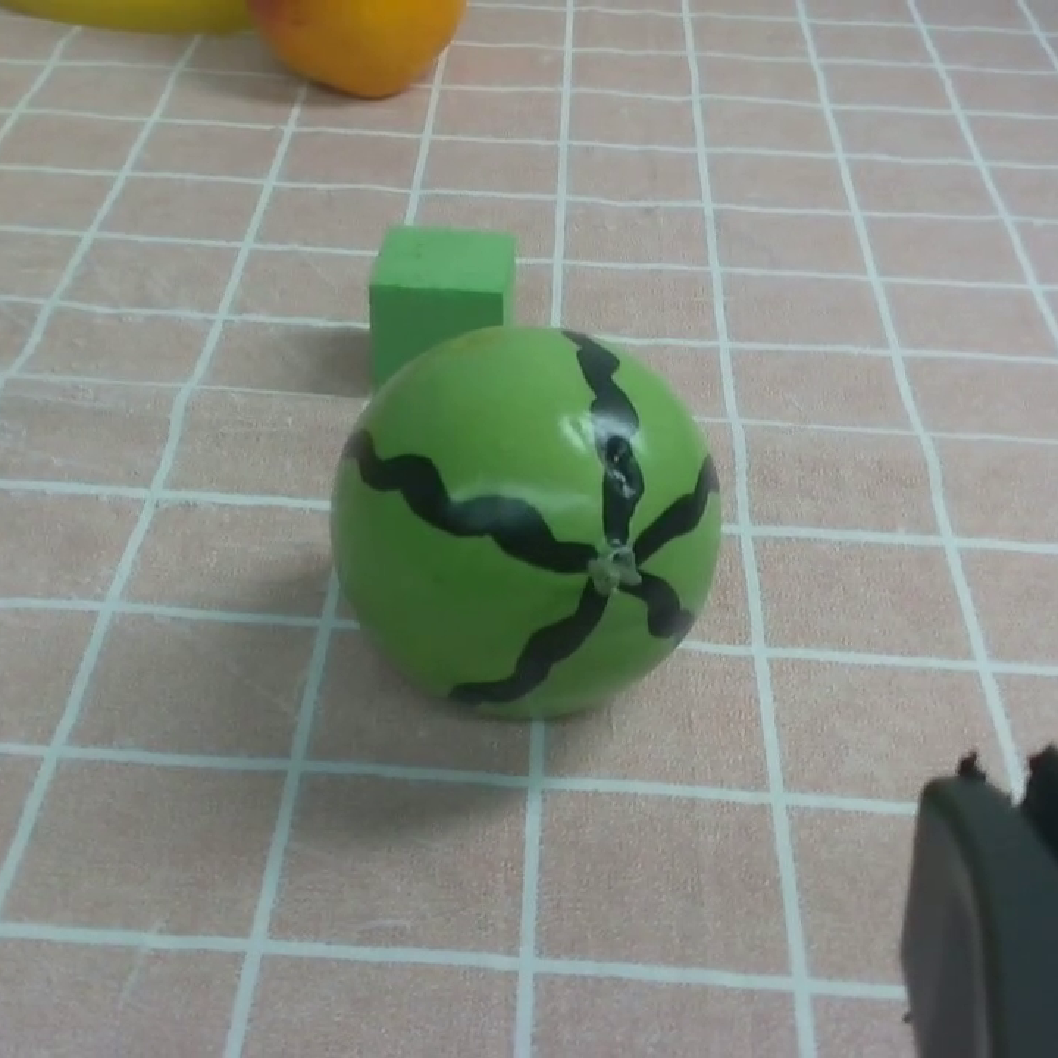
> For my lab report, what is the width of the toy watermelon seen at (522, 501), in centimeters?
7.3 cm wide.
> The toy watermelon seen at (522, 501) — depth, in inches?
It's 9.0 in away.
